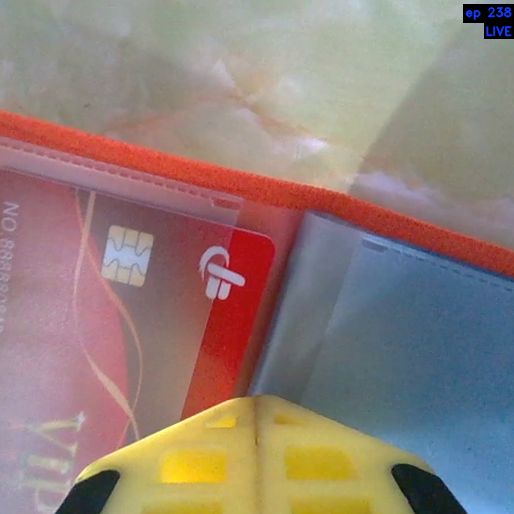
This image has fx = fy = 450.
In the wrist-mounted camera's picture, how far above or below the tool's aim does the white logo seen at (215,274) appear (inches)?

According to the wrist camera, the white logo seen at (215,274) sits relative to the claw's center line at 1.2 inches up.

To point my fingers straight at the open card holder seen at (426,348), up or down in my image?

In this camera frame, the fingers aim at the open card holder seen at (426,348) once they move up.

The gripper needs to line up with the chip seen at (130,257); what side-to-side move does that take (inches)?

Measured sideways from the fingers, the position of the chip seen at (130,257) is 1.0 inches to the left.

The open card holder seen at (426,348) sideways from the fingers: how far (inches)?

The lateral move that lines the hand up with the open card holder seen at (426,348) is 1.2 inches to the right.

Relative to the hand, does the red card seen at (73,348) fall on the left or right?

Measured against the claw, the red card seen at (73,348) lies left.

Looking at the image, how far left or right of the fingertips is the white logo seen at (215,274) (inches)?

For the fingers to line up with the white logo seen at (215,274), the hand should shift 0.3 inches to the left.

